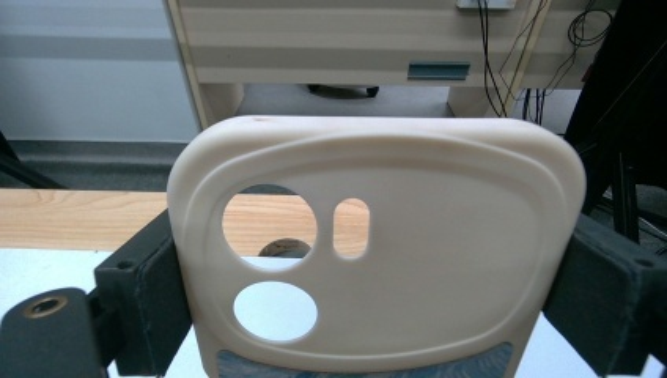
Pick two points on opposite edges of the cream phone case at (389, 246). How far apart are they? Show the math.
True span ≈ 8.1 cm
Opposite edges: (176, 246), (565, 246)
Span in the image = 565 - 176 = 389 px
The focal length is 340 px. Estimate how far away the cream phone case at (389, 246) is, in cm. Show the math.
Depth = focal length × true span / span in the image = 340 × 8.1 / 389 = 7.1 cm
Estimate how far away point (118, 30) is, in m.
1.141
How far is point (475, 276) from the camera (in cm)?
7.3
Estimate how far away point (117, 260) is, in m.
0.062
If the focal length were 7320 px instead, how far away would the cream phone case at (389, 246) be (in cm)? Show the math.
Depth = focal length × true span / span in the image = 7320 × 8.1 / 389 = 152.4 cm
